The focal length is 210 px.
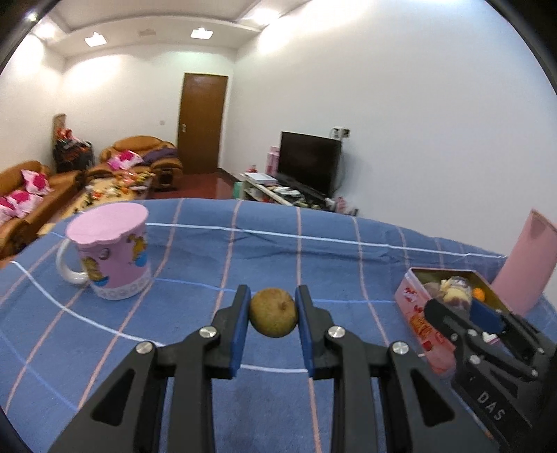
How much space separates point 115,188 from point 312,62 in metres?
2.19

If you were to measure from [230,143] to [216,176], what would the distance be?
725mm

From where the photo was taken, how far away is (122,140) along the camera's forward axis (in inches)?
105.51

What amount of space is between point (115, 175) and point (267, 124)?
212.1cm

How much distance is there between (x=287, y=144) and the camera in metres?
1.88

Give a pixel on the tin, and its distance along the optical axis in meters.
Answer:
(416, 313), 0.204 meters

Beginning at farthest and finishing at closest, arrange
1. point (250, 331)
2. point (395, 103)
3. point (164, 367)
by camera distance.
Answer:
point (395, 103), point (250, 331), point (164, 367)

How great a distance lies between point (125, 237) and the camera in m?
0.17

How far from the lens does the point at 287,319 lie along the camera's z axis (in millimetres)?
98

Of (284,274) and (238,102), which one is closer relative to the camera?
(284,274)

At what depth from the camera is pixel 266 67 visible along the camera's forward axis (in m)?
2.31

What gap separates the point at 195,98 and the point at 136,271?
427.5 centimetres

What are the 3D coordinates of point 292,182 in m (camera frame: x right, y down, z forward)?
(0.184, -0.511, 1.892)

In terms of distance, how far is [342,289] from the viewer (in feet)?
0.85

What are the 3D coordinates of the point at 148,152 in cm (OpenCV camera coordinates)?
(-197.8, -136.0, 278.4)

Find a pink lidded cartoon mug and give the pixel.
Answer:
[111,251]

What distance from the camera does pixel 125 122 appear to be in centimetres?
274.2

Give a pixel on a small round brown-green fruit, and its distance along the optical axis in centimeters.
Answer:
(273,312), 9.9 centimeters

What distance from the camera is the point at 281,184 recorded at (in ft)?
6.58

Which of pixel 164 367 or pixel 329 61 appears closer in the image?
pixel 164 367
